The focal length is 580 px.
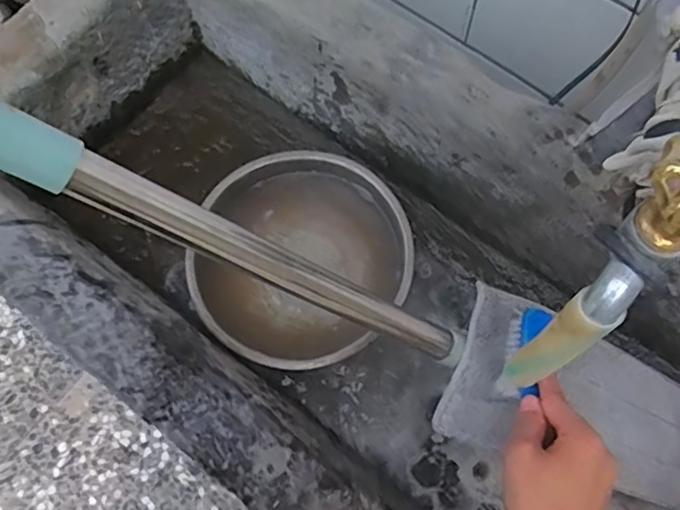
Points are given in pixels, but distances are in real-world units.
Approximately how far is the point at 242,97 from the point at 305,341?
13.69 inches

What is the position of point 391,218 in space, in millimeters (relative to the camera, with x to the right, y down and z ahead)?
(60, -42, 674)

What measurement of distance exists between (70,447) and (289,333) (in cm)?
78.1

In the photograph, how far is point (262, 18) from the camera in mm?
695

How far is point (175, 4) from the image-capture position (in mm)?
749

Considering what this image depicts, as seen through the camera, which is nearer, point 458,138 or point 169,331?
point 169,331

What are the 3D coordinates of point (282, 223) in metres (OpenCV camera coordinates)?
(-0.069, -0.038, 0.711)

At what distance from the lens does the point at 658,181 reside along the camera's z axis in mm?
222

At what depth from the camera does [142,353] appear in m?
0.54

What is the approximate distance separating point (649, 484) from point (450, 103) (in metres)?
0.44

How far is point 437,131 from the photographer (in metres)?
0.64

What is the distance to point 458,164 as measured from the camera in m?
0.65

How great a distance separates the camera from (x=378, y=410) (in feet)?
2.24

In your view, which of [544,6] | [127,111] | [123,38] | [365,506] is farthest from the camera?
[544,6]

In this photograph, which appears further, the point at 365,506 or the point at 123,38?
the point at 123,38

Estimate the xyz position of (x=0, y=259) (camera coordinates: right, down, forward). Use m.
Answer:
(-0.326, 0.004, 0.564)

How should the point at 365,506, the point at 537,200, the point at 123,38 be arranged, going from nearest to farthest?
1. the point at 365,506
2. the point at 537,200
3. the point at 123,38

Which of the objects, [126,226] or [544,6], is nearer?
[126,226]

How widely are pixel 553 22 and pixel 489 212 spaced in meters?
0.56

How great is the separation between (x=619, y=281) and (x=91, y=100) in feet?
2.22

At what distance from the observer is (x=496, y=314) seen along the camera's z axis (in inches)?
18.04

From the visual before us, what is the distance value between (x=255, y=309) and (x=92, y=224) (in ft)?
0.78

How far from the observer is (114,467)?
119.0 centimetres
